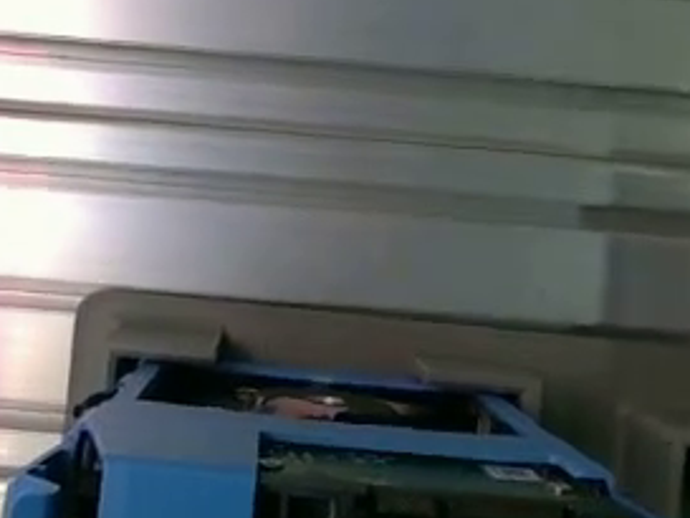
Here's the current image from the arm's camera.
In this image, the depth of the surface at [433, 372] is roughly 30.2 centimetres.
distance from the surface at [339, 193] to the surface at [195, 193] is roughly 4.7 centimetres
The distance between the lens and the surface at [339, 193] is 32.8 centimetres.
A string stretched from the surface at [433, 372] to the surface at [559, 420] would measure 5.5 centimetres.
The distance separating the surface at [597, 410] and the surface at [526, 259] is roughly 5.3 centimetres.
